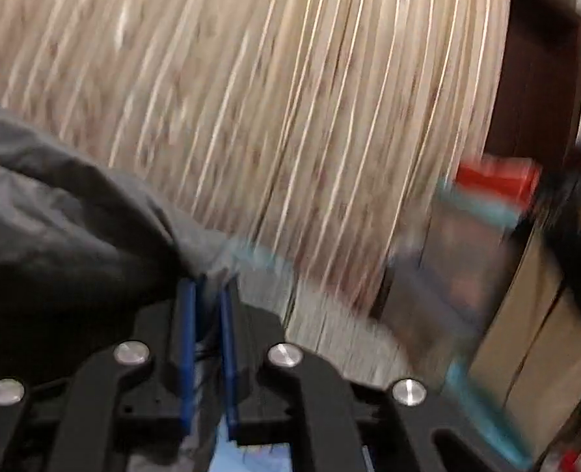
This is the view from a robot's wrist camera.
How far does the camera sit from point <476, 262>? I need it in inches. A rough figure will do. 40 in, roughly.
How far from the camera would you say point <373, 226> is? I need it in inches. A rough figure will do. Around 56 in.
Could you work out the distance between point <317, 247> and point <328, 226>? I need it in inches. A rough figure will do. approx 3 in
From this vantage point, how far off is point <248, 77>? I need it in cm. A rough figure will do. Point <248, 77> sits about 120 cm away.
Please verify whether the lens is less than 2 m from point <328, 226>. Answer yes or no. yes
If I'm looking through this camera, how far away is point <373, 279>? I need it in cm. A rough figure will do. 148 cm or so.
